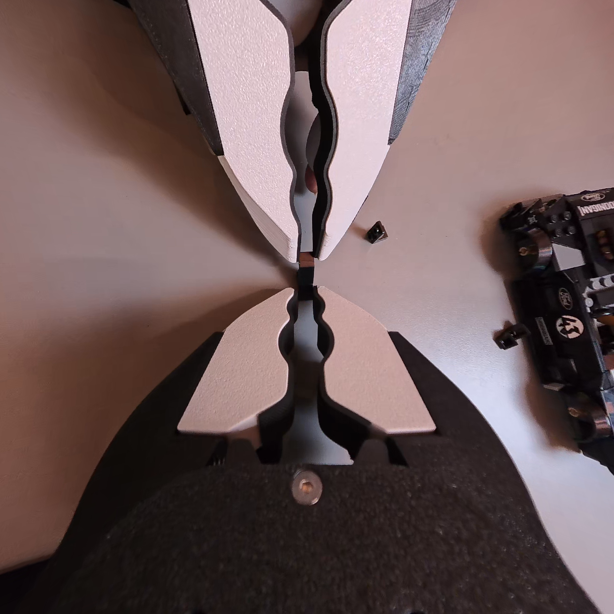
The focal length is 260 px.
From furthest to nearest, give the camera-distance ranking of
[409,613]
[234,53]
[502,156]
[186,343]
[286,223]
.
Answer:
[502,156], [186,343], [286,223], [234,53], [409,613]

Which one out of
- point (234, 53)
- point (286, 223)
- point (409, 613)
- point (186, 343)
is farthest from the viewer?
point (186, 343)

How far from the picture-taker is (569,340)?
0.144 m

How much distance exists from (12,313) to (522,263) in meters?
0.290

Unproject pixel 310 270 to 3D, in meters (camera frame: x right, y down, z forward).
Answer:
(0.002, -0.019, 0.135)

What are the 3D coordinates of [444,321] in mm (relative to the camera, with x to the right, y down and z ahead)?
(84, 9, 156)

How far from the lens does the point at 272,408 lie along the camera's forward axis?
0.224 feet

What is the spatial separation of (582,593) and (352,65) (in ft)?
0.438

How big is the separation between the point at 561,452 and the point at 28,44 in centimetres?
39.2

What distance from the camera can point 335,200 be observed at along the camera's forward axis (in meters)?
0.107

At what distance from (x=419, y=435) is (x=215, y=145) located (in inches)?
4.24

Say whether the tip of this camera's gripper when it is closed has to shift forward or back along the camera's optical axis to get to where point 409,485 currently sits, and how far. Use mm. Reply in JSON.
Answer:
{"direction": "back", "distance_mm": 95}

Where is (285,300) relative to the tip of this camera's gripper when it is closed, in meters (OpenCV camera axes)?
(-0.010, 0.005, -0.030)

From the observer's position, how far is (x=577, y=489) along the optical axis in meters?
0.154

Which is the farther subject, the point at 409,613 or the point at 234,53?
the point at 234,53

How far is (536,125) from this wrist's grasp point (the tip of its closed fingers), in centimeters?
20.3

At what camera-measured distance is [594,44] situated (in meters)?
0.194

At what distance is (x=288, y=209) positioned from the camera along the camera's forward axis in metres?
0.105

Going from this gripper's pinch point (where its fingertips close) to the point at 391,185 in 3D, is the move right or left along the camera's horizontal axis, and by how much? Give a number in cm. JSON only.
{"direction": "right", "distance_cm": 5.4}

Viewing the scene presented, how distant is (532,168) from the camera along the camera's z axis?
6.92 inches

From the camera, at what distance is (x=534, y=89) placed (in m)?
0.183

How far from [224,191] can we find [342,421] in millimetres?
140

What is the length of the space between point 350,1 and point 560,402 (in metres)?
0.222

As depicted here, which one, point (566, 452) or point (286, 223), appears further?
point (566, 452)

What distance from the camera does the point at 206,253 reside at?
145mm

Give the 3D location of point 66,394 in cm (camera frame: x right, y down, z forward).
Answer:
(-12.1, 4.4, 12.9)
